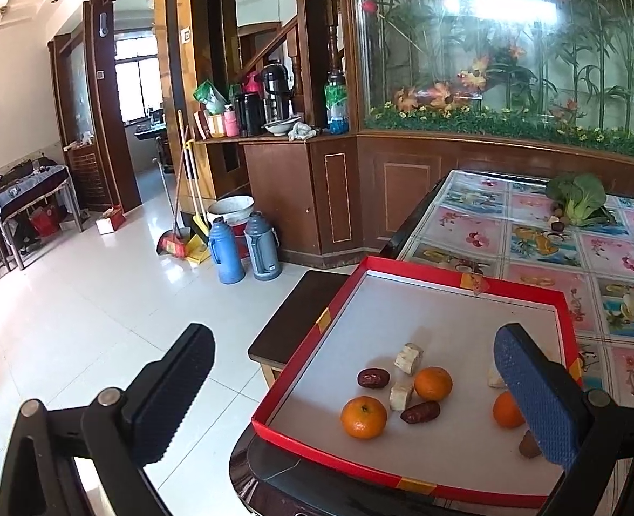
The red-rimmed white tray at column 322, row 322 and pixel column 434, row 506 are 19.6 centimetres apart.
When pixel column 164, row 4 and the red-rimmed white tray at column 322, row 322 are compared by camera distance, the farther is pixel column 164, row 4.
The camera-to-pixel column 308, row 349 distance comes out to 29.9 centimetres.
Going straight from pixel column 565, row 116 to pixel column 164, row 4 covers 234.9 centimetres.
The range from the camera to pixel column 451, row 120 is 127.8 centimetres.
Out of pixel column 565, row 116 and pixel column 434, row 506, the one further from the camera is pixel column 565, row 116.
